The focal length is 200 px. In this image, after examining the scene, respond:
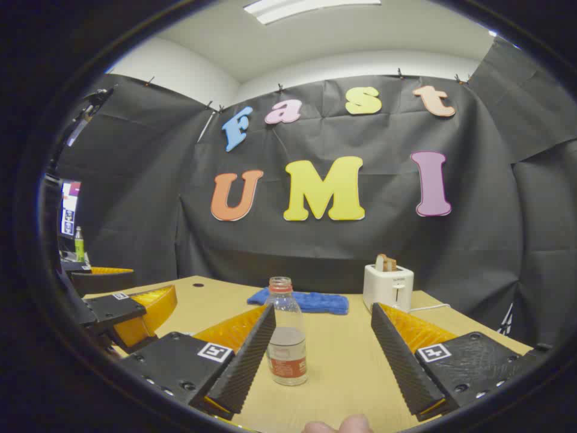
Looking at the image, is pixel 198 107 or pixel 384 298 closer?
pixel 384 298

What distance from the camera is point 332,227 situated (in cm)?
78.2

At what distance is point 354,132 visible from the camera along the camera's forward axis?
84.6 centimetres

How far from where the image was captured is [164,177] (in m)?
1.179

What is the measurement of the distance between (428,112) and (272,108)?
1.008m

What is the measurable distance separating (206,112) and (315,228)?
1675 mm

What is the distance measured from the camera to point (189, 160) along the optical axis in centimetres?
136.3

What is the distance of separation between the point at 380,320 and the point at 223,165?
1.283m

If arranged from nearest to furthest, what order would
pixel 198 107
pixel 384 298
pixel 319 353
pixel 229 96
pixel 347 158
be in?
pixel 319 353
pixel 384 298
pixel 347 158
pixel 198 107
pixel 229 96

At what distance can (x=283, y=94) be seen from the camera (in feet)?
3.897

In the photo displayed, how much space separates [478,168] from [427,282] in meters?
0.613

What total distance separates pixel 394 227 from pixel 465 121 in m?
0.758

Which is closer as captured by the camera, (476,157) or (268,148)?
(476,157)

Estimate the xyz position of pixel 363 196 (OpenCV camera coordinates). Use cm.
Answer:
(30.5, -9.6, 74.7)

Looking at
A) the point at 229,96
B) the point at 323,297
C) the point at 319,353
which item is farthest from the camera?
the point at 229,96

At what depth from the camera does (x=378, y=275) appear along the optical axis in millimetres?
492

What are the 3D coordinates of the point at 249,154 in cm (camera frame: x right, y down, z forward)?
(-25.4, -42.3, 111.9)

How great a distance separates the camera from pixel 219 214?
107.6 centimetres

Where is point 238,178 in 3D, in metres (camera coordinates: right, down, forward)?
(-0.297, -0.247, 1.093)

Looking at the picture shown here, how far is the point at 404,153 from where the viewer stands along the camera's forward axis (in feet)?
2.274

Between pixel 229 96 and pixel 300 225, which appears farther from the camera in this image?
pixel 229 96

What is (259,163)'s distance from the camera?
3.474 ft

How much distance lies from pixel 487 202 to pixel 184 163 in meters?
1.892
